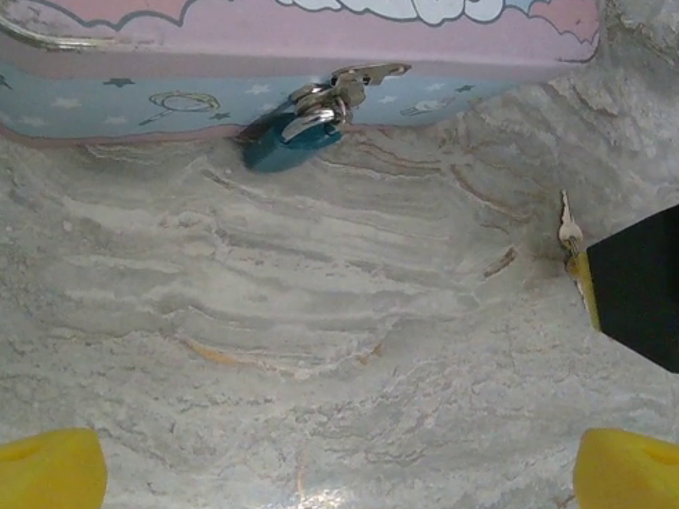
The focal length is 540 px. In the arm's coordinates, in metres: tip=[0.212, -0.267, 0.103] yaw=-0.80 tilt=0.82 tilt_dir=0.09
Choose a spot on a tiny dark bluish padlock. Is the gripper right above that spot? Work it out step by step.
Tiny dark bluish padlock: at (290, 140)
Spot straight below the gripper: (172, 404)
Offset right in the image ≈ 0.023 m
Offset up in the image ≈ 0.080 m
Image right, in the arm's axes = (cos(yaw), sin(yaw)) = (cos(-0.80), sin(-0.80)) = (0.697, -0.717)
Image up, in the arm's axes = (-sin(yaw), cos(yaw)) = (0.717, 0.697)
Move = offset right · image right + offset up · image up = 0.023 · (0.697, -0.717) + 0.080 · (0.717, 0.697) = (0.073, 0.039) m
New position = tip + move = (0.212, -0.267) + (0.073, 0.039) = (0.285, -0.228) m
Length of the move = √(0.073² + 0.039²) = 0.083 m
Lined up (within 0.02 m)? 0.083 ≥ 0.02, so no
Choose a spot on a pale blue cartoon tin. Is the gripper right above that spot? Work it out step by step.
Pale blue cartoon tin: at (271, 21)
Spot straight below the gripper: (172, 404)
Offset right in the image ≈ -0.007 m, ignoring height (the point only appears right of the landing spot because of the viewpoint)
Offset up in the image ≈ 0.085 m
Image right, in the arm's axes = (cos(yaw), sin(yaw)) = (cos(-0.80), sin(-0.80)) = (0.697, -0.717)
Image up, in the arm's axes = (-sin(yaw), cos(yaw)) = (0.717, 0.697)
Move = offset right · image right + offset up · image up = -0.007 · (0.697, -0.717) + 0.085 · (0.717, 0.697) = (0.056, 0.064) m
New position = tip + move = (0.212, -0.267) + (0.056, 0.064) = (0.268, -0.203) m
Length of the move = √(0.056² + 0.064²) = 0.085 m
Lined up (within 0.02 m)? 0.085 ≥ 0.02, so no
